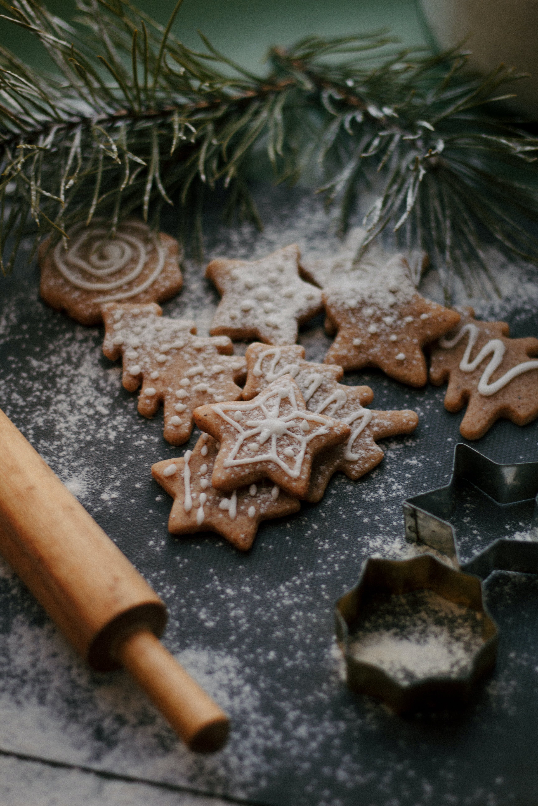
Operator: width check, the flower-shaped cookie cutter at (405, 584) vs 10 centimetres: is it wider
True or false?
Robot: false
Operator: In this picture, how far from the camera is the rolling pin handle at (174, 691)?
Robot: about 30.5 centimetres
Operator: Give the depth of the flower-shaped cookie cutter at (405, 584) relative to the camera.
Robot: about 35.3 centimetres
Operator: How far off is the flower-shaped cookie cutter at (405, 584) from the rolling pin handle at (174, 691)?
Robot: about 10.5 centimetres
